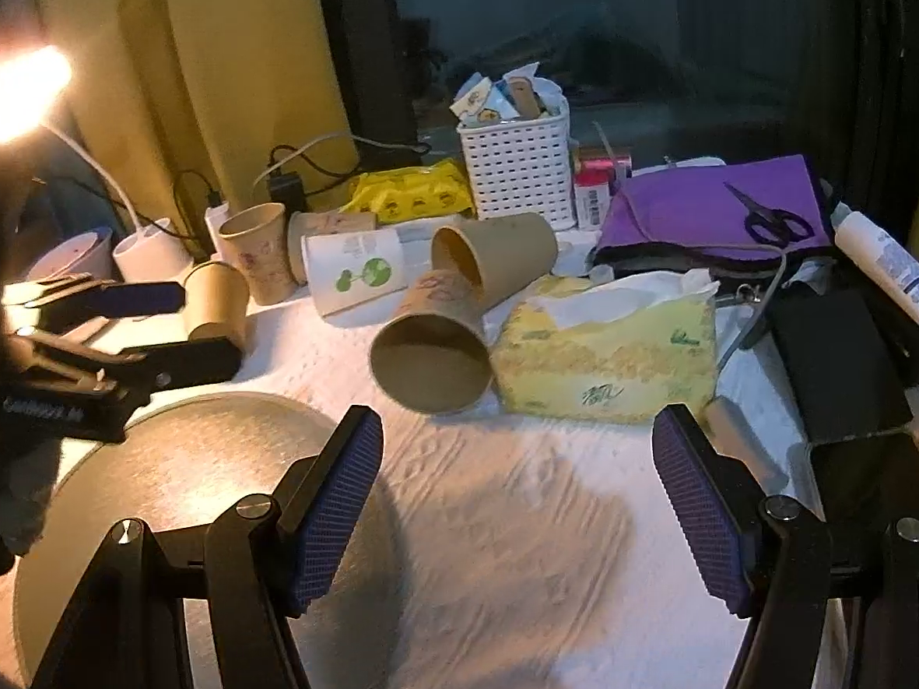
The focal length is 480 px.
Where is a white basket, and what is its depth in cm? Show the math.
Location: (517, 162)
Opposite edges: (472, 186), (570, 163)
Size in the image = √((570 - 472)² + (186 - 163)²) = 101 px
Actual size ≈ 9.6 cm
Distance from the camera = focal length × actual size / size in the image = 480 × 9.6 / 101 = 45.6 cm
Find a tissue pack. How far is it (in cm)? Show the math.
Location: (642, 363)
Opposite edges: (496, 343), (714, 358)
Size in the image = √((714 - 496)² + (358 - 343)²) = 219 px
Actual size ≈ 11.7 cm
Distance from the camera = focal length × actual size / size in the image = 480 × 11.7 / 219 = 25.6 cm
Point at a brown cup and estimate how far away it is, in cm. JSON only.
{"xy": [430, 356], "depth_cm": 30.0}
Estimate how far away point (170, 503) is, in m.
0.23
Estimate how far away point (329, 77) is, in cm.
45.4
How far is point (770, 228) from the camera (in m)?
0.35
